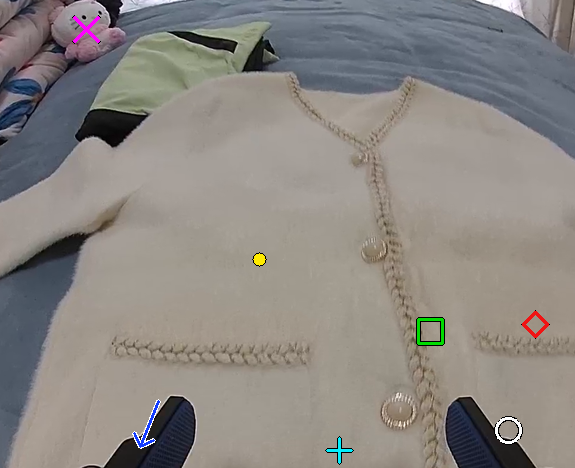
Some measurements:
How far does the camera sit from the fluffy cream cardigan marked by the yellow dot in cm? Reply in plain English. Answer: Around 28.9 cm.
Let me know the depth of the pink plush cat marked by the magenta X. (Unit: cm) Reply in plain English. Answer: 72.4 cm from the camera.
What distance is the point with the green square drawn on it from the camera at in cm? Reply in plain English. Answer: Looks like 23.0 cm.
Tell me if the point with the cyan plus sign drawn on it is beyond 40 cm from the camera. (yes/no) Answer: no
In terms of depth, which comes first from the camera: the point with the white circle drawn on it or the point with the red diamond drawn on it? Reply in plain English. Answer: I'd say the point with the white circle drawn on it.
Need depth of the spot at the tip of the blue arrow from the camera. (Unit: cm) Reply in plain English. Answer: Approximately 7.9 cm.
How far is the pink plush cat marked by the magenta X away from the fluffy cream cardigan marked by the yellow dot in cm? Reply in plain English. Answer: Approximately 86.2 cm.
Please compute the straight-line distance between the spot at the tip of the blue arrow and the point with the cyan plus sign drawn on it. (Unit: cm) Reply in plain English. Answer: ~13.5 cm
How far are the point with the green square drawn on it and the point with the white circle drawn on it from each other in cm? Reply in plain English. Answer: About 8.7 cm.
